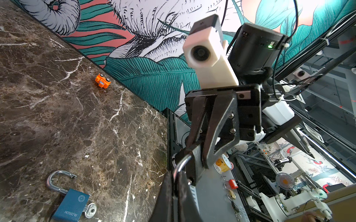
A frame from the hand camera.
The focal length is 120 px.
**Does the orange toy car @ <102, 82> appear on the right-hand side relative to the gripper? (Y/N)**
N

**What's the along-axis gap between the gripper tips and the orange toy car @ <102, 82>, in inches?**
13.5 in

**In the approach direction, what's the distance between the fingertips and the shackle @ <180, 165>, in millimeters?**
10 mm

